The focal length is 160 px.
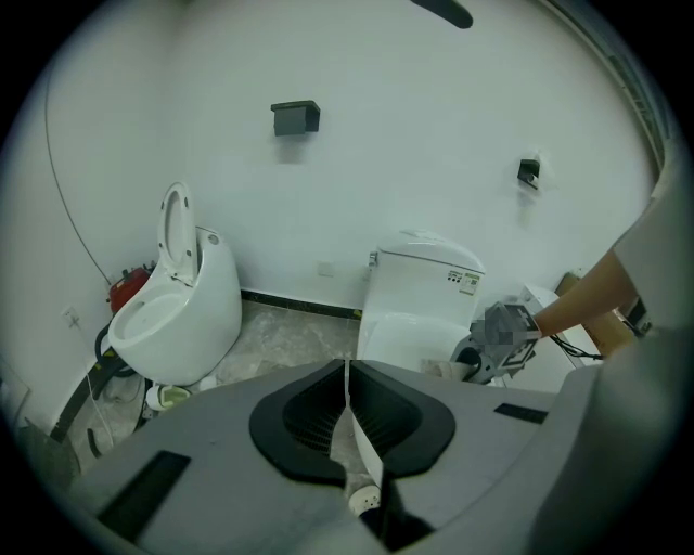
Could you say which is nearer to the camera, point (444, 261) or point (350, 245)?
point (444, 261)

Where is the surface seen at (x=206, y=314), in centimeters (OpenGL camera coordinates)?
(-59.4, -16.1, -56.4)

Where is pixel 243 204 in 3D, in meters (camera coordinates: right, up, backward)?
(-0.572, 0.406, -0.781)

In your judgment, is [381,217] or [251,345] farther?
[251,345]

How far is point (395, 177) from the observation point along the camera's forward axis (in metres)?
0.65

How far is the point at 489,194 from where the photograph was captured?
1.986 feet

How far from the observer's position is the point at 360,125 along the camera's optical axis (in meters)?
0.55

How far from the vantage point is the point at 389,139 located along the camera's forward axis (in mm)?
568

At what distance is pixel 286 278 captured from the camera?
978 mm

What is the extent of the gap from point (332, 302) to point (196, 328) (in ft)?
2.40

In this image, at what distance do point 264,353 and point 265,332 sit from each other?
15.2 cm

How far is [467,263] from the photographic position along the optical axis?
462mm

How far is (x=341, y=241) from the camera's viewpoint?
824 millimetres

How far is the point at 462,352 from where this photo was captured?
0.29 meters

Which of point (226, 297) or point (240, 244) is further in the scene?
point (240, 244)

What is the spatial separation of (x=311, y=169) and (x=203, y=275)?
657 millimetres

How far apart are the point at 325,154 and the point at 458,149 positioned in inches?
23.54
